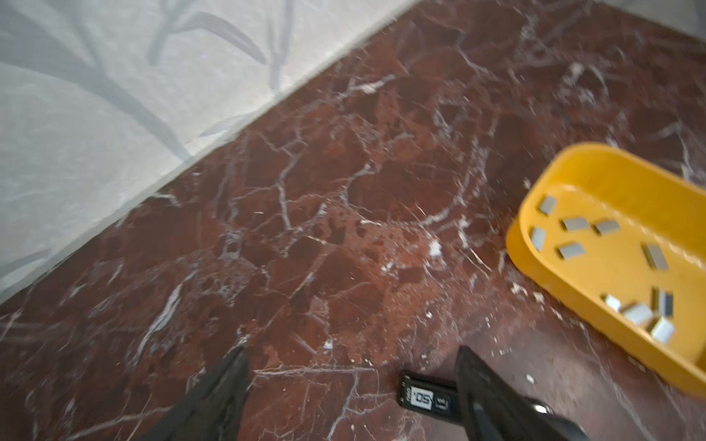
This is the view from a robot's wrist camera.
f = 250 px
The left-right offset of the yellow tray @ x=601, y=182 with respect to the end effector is 0.309 meters to the right.
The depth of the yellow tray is 0.303 meters.
